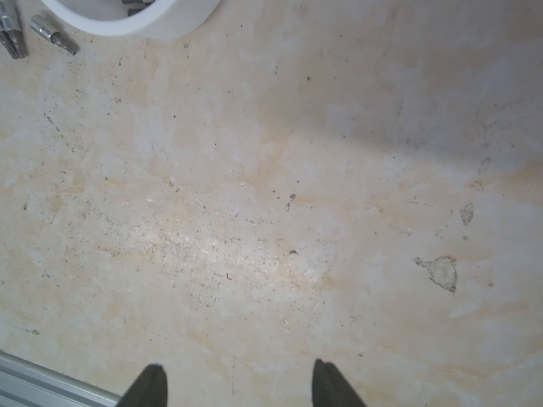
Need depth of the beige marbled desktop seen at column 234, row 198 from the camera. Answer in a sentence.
The camera sees the beige marbled desktop seen at column 234, row 198 at a depth of 21 centimetres.
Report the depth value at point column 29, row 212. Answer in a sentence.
Point column 29, row 212 lies at roughly 24 centimetres from the camera.
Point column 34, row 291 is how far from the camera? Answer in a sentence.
In camera coordinates, point column 34, row 291 has a depth of 26 centimetres.
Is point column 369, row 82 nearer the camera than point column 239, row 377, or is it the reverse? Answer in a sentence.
Of point column 369, row 82 and point column 239, row 377, nearest the camera position is point column 369, row 82.
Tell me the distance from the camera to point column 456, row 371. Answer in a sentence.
Point column 456, row 371 sits 22 centimetres from the camera.
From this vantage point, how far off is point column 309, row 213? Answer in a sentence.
The distance from the camera to point column 309, row 213 comes out to 21 centimetres.
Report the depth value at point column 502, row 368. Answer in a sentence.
Relative to the camera, point column 502, row 368 sits at a depth of 21 centimetres.
